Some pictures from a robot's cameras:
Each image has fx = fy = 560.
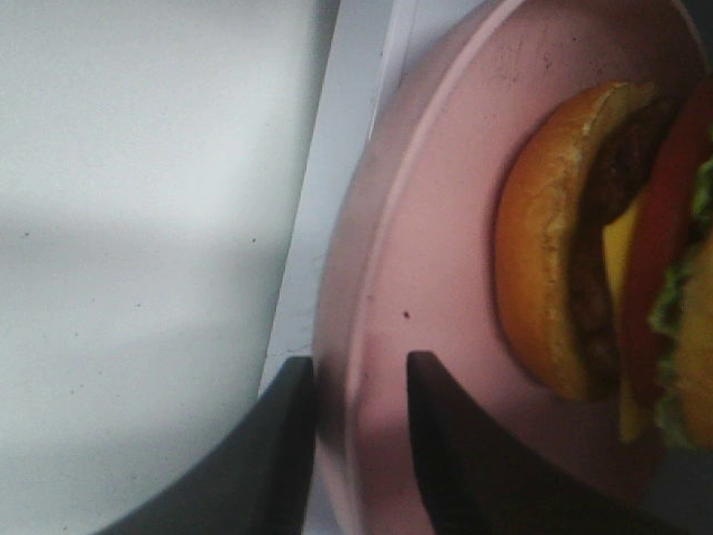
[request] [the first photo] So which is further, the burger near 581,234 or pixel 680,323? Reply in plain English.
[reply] Seen from the camera, of the burger near 581,234 and pixel 680,323 the further one is the burger near 581,234.
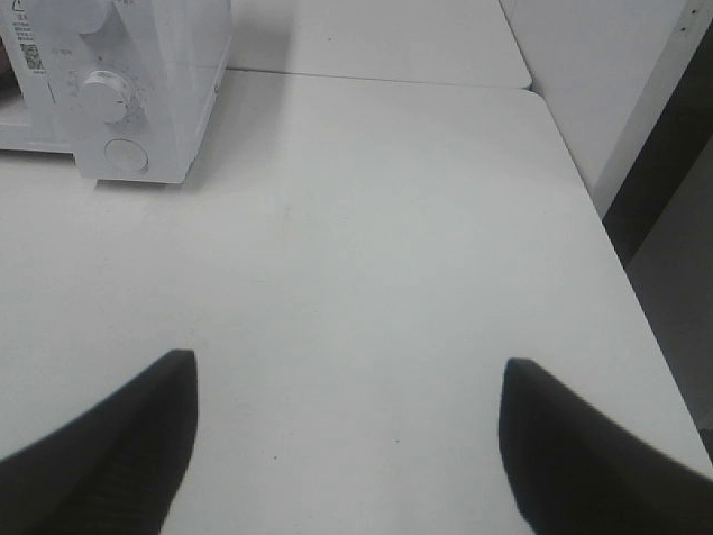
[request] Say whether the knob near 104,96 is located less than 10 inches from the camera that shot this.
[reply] No
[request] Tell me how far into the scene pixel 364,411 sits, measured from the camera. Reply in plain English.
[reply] The distance between the lens and pixel 364,411 is 15.3 inches.
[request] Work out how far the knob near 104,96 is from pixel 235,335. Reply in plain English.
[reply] Straight-line distance, the knob near 104,96 to pixel 235,335: 8.3 inches.
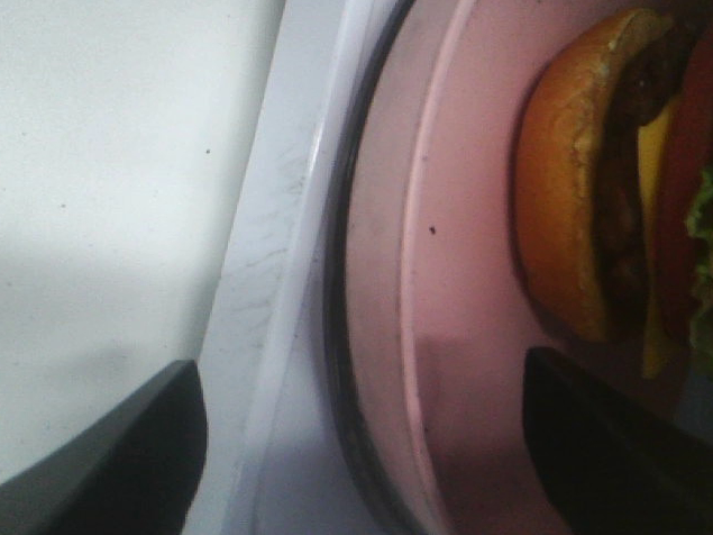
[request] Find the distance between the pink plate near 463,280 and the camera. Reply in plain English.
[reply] The pink plate near 463,280 sits 6.5 inches from the camera.
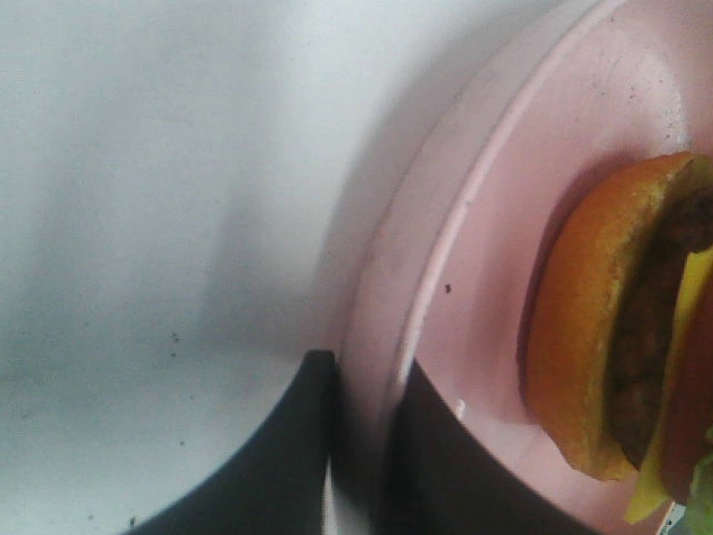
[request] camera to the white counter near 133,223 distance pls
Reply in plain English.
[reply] Seen from the camera, the white counter near 133,223 lies at a depth of 3.9 inches.
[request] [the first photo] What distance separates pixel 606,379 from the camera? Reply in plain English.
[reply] The distance between the lens and pixel 606,379 is 7.1 inches.
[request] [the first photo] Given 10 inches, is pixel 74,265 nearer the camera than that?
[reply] Yes
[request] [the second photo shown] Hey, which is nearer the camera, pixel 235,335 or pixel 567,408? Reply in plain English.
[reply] Of the two, pixel 235,335 and pixel 567,408, the one nearest the camera is pixel 567,408.
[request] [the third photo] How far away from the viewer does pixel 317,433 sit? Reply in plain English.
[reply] From the look of it, pixel 317,433 is 5.9 inches from the camera.
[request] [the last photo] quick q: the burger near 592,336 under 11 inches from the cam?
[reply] Yes
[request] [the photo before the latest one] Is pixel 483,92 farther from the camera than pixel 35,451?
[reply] Yes
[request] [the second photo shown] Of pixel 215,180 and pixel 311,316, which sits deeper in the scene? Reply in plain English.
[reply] Checking pixel 215,180 against pixel 311,316, the farther from the camera turns out to be pixel 215,180.
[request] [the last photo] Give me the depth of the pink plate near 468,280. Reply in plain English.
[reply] The camera depth at the pink plate near 468,280 is 5.5 inches.
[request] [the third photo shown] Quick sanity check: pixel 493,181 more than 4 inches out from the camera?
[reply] Yes
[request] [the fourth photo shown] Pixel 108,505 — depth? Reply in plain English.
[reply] The distance from the camera to pixel 108,505 is 4.2 inches.
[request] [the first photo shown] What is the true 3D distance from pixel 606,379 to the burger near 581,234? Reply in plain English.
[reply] The actual distance between pixel 606,379 and the burger near 581,234 is close to 1.9 inches.
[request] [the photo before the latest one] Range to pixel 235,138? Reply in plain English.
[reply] The photo places pixel 235,138 at a depth of 6.5 inches.
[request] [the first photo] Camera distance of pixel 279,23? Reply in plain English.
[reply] Pixel 279,23 lies at roughly 7.0 inches from the camera.
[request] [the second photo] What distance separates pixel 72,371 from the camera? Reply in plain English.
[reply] Along the camera's viewing axis, pixel 72,371 is 15.6 inches out.
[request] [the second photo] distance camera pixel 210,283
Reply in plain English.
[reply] Pixel 210,283 appears at a camera distance of 18.0 inches.
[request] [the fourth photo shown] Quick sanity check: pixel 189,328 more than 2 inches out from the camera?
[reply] Yes
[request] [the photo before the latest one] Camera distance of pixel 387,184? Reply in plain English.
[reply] From the lens, pixel 387,184 is about 4.3 inches away.
